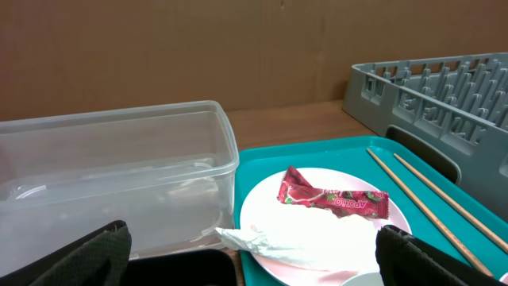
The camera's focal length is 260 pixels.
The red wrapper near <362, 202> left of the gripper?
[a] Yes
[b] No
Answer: b
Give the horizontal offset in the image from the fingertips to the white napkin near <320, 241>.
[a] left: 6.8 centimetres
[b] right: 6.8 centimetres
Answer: b
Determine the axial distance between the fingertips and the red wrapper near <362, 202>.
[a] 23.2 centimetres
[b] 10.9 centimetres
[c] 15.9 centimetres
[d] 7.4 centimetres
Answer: c
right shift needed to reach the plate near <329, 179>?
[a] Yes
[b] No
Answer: a
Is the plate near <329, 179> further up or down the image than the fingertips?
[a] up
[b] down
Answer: a
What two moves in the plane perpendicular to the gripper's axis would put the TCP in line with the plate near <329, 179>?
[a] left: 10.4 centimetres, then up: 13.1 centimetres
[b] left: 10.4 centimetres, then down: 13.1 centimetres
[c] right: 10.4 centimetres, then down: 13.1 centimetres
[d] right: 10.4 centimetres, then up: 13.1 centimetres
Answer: c
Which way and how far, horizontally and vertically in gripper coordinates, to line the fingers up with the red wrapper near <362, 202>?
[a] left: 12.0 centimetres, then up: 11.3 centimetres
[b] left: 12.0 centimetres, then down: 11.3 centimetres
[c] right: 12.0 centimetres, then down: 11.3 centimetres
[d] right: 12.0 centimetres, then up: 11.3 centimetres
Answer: c
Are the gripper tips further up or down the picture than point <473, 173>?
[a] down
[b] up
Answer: a
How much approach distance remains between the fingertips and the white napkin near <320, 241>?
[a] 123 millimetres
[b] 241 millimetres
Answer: a
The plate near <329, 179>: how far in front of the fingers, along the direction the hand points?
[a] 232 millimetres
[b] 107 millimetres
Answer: a
